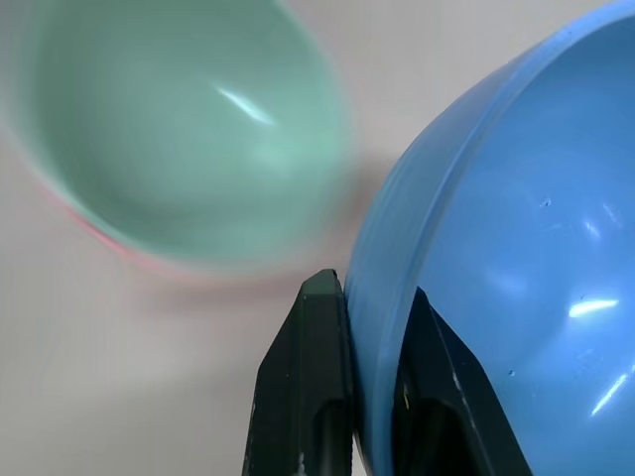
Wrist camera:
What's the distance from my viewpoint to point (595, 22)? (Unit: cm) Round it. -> About 6 cm.
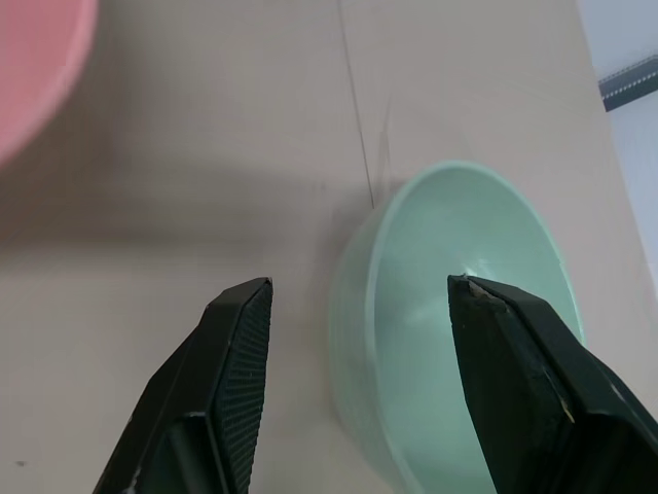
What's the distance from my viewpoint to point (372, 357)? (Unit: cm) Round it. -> About 13 cm.
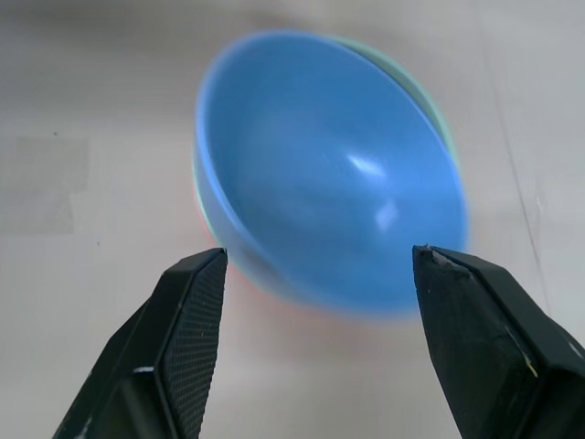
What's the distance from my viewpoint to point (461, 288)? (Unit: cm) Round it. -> About 7 cm.
